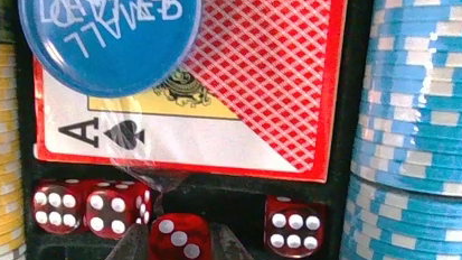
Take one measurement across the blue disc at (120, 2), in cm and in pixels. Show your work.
Real span ≈ 5.0 cm
Edges: (19, 2), (200, 2)
Apparent span = 200 - 19 = 181 px
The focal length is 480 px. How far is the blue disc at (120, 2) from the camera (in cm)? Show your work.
Distance from the camera = focal length · real span / apparent span = 480 · 5.0 / 181 = 13.3 cm
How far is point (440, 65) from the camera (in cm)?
11.0
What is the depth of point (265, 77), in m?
0.14
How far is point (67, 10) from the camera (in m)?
0.13
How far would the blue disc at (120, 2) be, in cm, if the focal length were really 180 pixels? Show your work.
Distance from the camera = focal length · real span / apparent span = 180 · 5.0 / 181 = 5.0 cm
